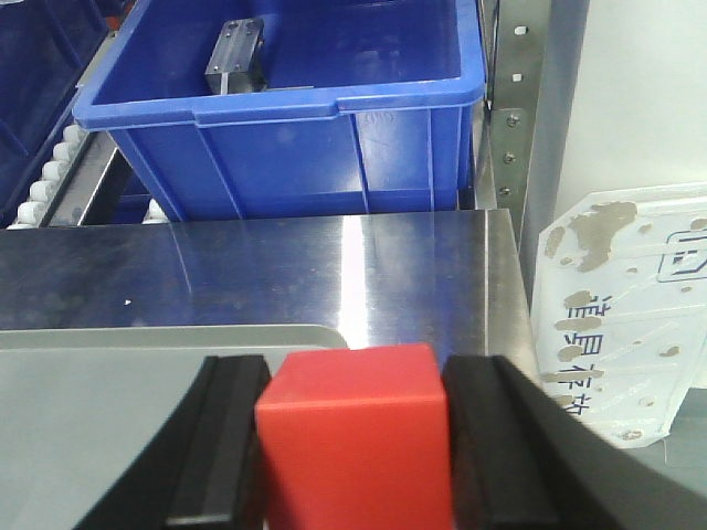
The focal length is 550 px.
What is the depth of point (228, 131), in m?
0.494
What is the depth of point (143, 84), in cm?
57.2
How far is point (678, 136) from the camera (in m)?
0.730
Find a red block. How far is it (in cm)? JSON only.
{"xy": [355, 430], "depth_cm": 9.4}
